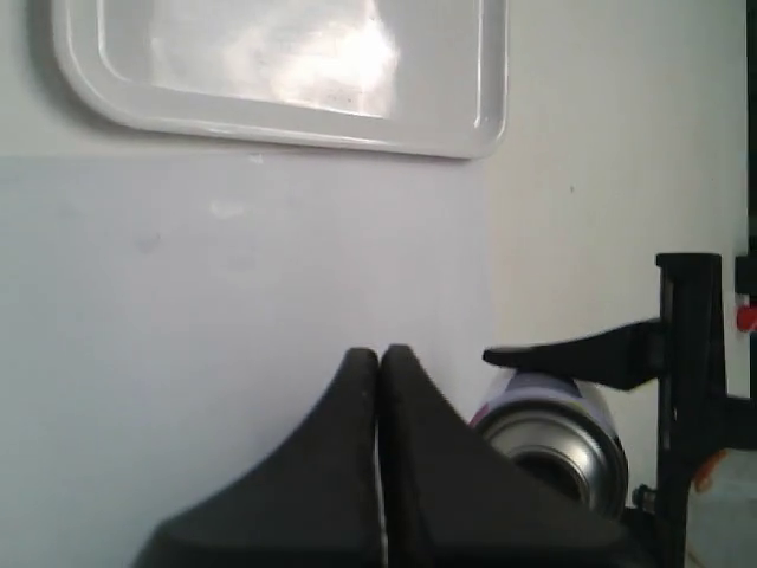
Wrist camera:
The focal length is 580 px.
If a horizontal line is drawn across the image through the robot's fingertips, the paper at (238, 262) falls above it.
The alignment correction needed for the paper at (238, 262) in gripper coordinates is 68 millimetres to the left and 28 millimetres down.
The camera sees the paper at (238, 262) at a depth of 280 millimetres.
